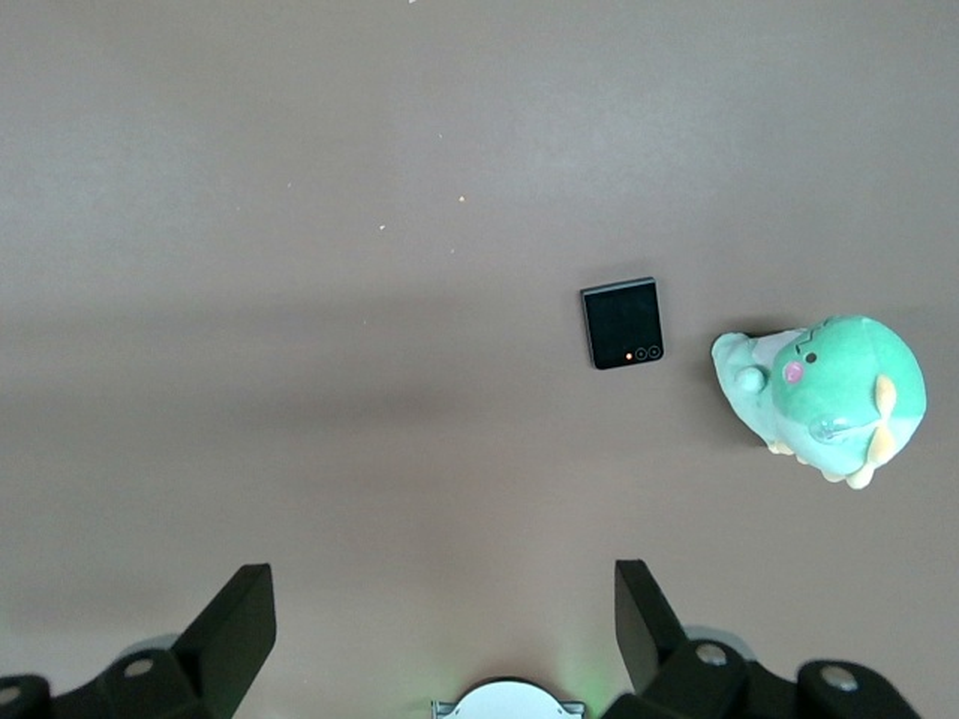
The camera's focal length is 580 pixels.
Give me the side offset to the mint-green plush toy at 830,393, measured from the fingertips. 10.6 inches to the right or so.
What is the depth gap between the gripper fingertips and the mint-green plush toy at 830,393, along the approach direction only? Something like 10.2 inches.
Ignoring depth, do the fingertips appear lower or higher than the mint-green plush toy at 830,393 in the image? The fingertips are lower in the image.
